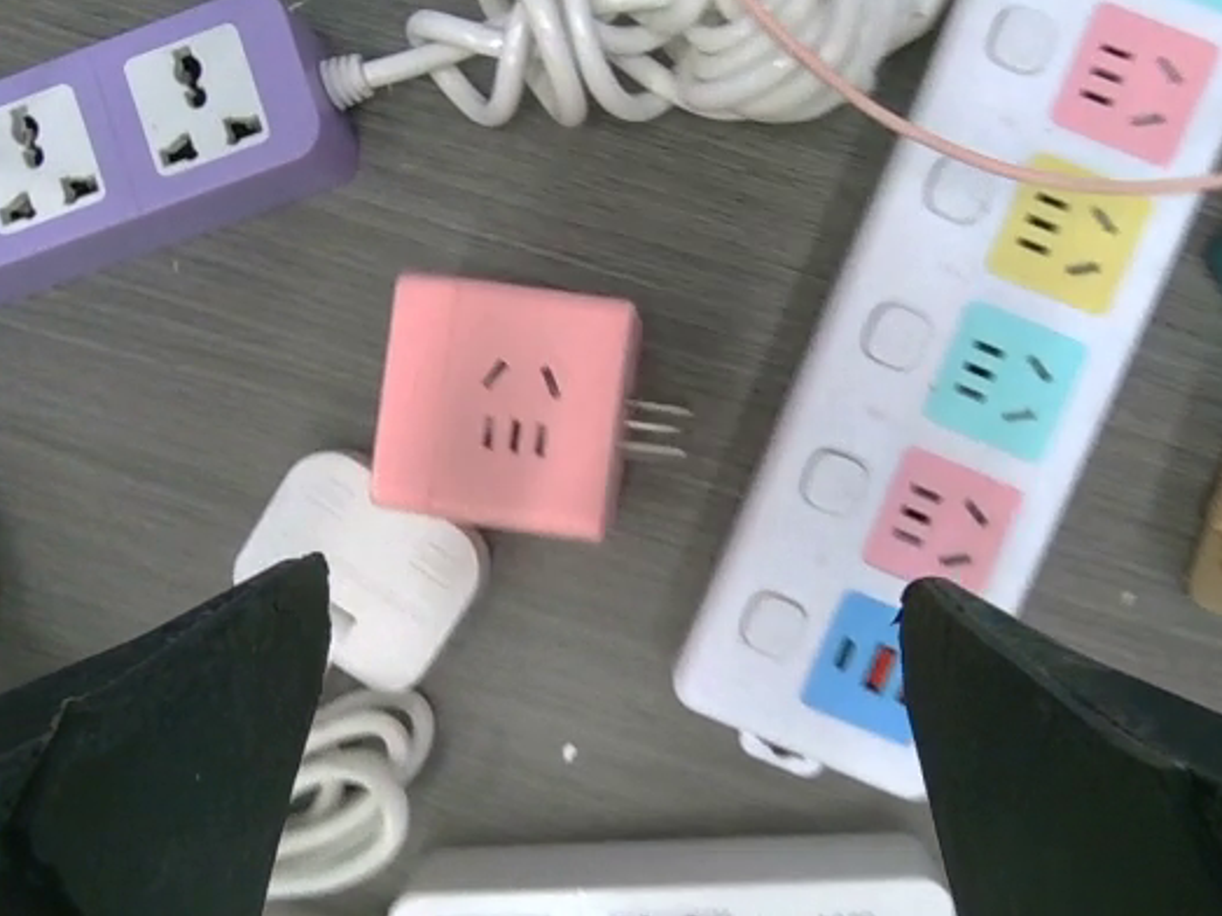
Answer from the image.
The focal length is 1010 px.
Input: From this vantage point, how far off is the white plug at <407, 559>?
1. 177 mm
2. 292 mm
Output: 2
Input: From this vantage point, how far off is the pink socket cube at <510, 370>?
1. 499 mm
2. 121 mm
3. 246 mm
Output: 3
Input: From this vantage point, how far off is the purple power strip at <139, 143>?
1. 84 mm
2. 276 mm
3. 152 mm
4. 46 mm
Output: 2
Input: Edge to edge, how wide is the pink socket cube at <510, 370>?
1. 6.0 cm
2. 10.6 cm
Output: 1
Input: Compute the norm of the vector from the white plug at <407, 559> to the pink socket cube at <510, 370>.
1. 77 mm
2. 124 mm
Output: 1
